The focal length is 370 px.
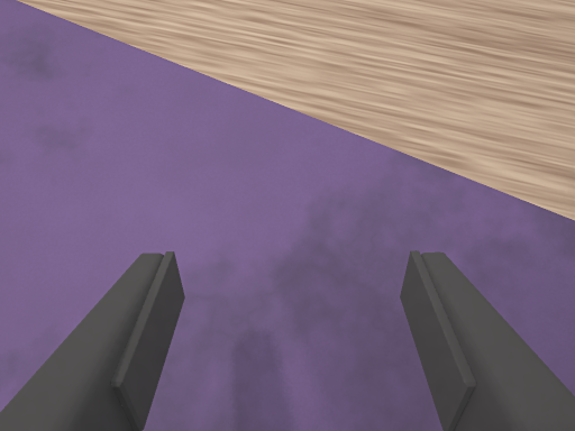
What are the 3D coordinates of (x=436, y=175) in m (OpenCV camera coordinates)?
(0.051, -0.014, 0.129)

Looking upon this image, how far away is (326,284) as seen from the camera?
0.391 ft

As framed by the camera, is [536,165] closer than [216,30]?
Yes

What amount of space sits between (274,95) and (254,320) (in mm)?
82

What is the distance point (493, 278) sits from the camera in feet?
0.386

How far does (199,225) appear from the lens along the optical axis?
0.415 feet

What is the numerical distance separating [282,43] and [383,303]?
10.7 centimetres

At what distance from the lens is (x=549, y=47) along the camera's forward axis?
14.4 centimetres

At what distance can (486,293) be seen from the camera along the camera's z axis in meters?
0.117

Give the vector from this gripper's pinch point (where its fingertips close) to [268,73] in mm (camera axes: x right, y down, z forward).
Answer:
(-8, -68, 62)

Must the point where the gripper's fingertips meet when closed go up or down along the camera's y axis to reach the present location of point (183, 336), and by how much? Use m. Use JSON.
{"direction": "down", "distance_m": 0.024}

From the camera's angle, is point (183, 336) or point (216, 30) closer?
point (183, 336)

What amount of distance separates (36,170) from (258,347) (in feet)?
0.333

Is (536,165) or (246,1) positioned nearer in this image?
(536,165)

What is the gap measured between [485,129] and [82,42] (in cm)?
16.0

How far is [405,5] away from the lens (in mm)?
153

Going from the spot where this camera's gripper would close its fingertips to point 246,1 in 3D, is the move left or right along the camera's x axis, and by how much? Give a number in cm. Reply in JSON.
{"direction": "left", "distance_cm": 1.8}

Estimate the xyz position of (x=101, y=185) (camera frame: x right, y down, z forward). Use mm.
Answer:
(-66, -10, 132)

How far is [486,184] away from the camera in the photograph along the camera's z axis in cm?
12.8

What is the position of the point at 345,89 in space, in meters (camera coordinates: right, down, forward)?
(0.022, -0.048, 0.142)

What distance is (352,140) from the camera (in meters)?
0.134

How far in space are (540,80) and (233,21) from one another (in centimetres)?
12.1

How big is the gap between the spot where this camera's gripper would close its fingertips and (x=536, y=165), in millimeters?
102

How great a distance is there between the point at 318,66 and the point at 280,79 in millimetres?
16

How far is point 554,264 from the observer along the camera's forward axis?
0.389 ft
